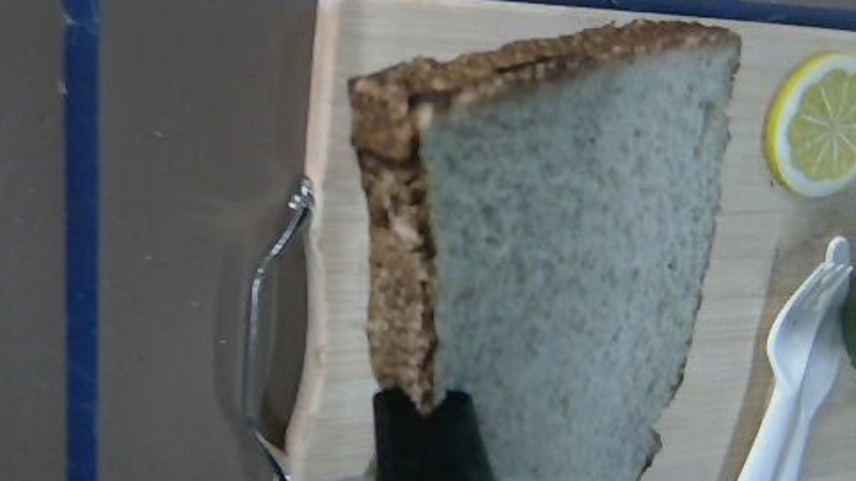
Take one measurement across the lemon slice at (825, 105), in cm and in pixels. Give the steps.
Physical span ≈ 5.8 cm
Opposite edges: (825, 52), (825, 196)
Span in the image = 196 - 52 = 144 px
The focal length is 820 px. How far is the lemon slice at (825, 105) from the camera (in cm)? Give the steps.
Depth = focal length * physical span / span in the image = 820 * 5.8 / 144 = 33.0 cm
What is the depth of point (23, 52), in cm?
23.4
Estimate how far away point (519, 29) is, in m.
0.273
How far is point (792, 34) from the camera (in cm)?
31.2
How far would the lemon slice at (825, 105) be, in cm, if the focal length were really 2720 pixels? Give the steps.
Depth = focal length * physical span / span in the image = 2720 * 5.8 / 144 = 109.6 cm
